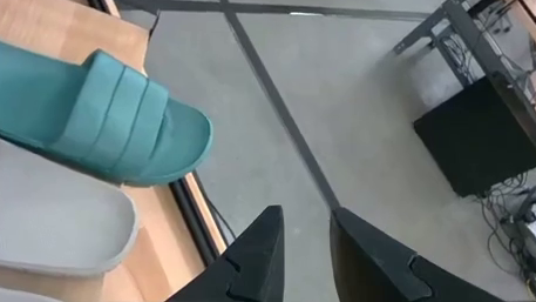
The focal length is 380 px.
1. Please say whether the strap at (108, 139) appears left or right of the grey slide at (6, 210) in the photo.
right
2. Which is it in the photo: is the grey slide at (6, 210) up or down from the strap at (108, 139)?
down
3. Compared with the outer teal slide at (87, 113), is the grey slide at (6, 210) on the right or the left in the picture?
left
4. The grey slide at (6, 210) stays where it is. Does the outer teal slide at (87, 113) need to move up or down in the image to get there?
down
